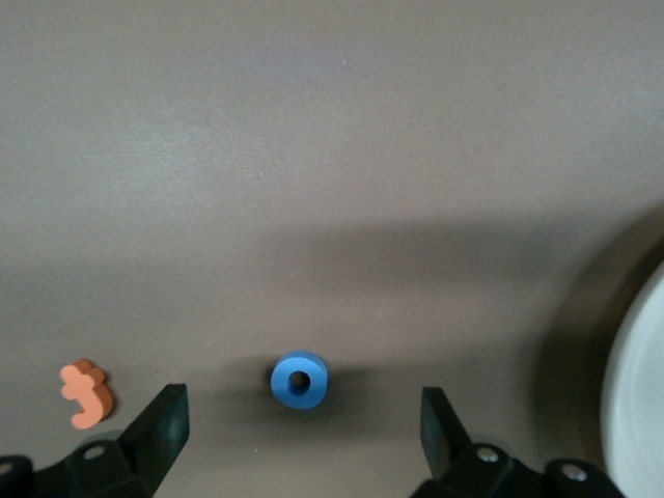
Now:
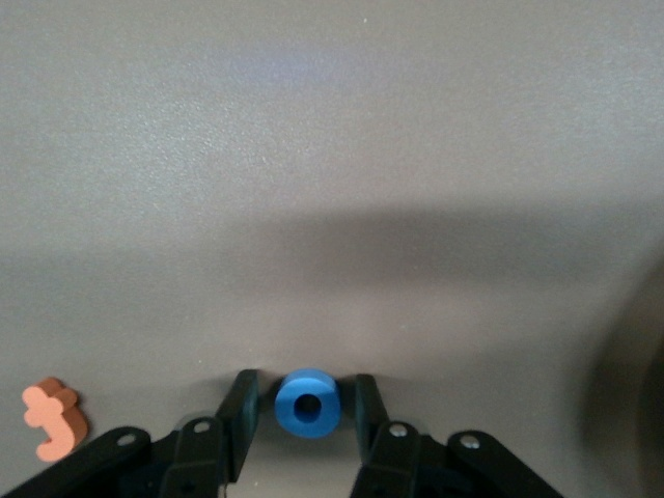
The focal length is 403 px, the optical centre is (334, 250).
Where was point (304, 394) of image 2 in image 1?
[296, 371]
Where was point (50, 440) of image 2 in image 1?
[82, 411]
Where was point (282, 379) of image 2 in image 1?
[278, 358]
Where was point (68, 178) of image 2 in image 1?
[100, 191]
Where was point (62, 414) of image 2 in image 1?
[93, 389]
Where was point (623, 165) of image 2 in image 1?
[559, 178]
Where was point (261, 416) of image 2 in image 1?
[259, 389]
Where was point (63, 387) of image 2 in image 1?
[93, 367]
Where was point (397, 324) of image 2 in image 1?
[374, 312]
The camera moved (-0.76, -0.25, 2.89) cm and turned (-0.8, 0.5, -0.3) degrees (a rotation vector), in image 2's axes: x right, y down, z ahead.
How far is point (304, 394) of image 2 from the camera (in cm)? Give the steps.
Match in image 1: (296, 371)
Lens distortion: small
Without the rotation = (296, 371) rotated by (0.8, -0.5, 0.3) degrees = (292, 365)
Disparity in y = 365 - 394 = -29 px
Pixels from centre = 365 - 250 = 115 px
Depth = (focal length * move down - pixels from centre * move ahead) / disparity = (403 * (-0.25) - 115 * 2.89) / (-29) = (-100.75 - 332.35) / (-29) = -433.1 / (-29) = 14.9 cm
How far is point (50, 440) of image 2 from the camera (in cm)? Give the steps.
Match in image 1: (82, 411)
Lens distortion: small
Without the rotation = (82, 411) rotated by (0.8, -0.5, 0.3) degrees = (78, 404)
Disparity in y = 404 - 440 = -36 px
Pixels from centre = 404 - 250 = 154 px
Depth = (focal length * move down - pixels from centre * move ahead) / disparity = (403 * (-0.25) - 154 * 2.89) / (-36) = (-100.75 - 445.06) / (-36) = -545.81 / (-36) = 15.2 cm
